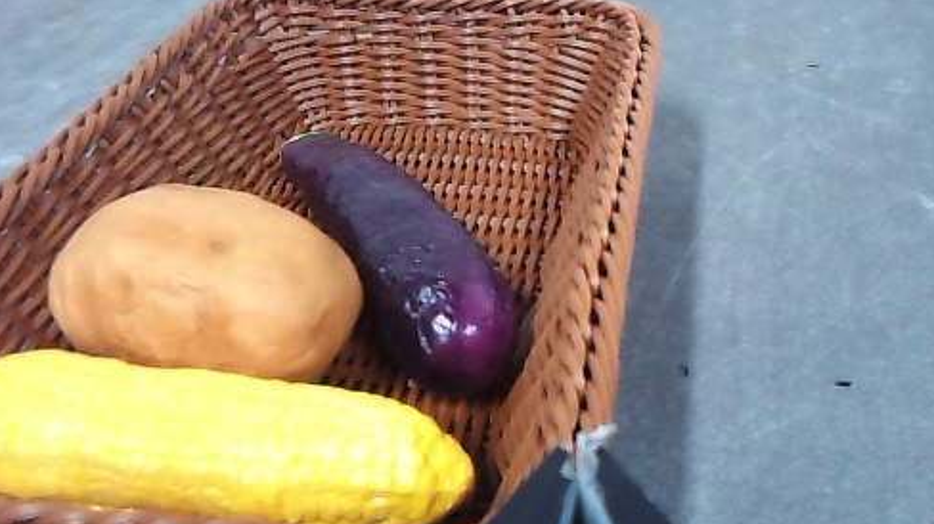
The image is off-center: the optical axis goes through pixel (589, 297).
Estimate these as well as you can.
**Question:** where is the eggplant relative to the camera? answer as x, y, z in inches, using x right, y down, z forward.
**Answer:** [-1.7, 0.0, 9.6]

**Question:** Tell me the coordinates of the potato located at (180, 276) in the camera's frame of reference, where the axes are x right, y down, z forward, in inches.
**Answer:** [-4.2, -0.2, 8.8]

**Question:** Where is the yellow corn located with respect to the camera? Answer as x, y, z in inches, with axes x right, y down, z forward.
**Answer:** [-4.8, 1.2, 8.0]

